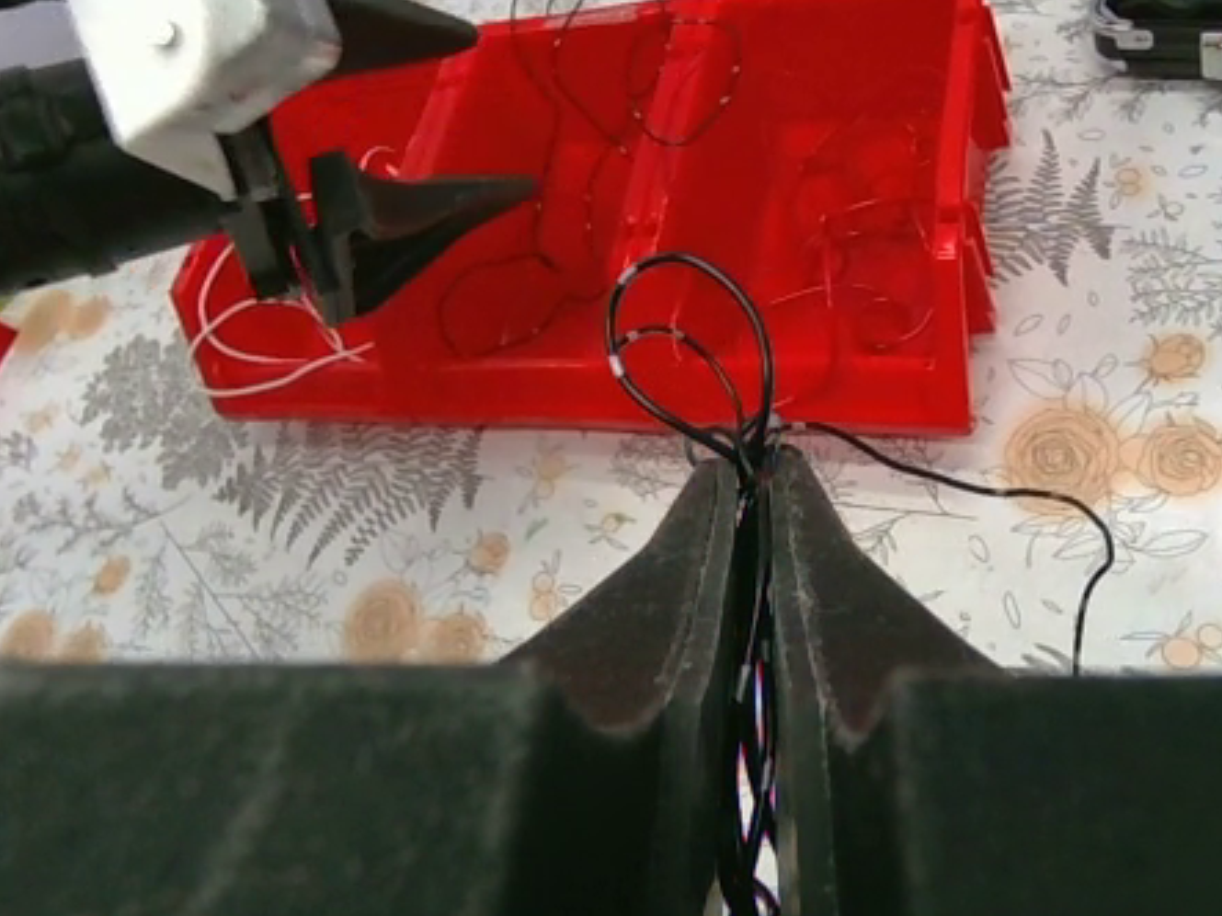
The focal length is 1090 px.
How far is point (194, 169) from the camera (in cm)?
27.1
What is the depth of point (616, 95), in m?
0.508
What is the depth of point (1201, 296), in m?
0.399
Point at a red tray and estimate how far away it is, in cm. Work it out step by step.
Position in the image: (804, 128)
Endpoints: (590, 15), (590, 426)
Size in the image = 426 - 15 = 411 px
Physical size: about 18.0 cm
Depth = focal length * physical size / size in the image = 1090 * 18.0 / 411 = 47.7 cm
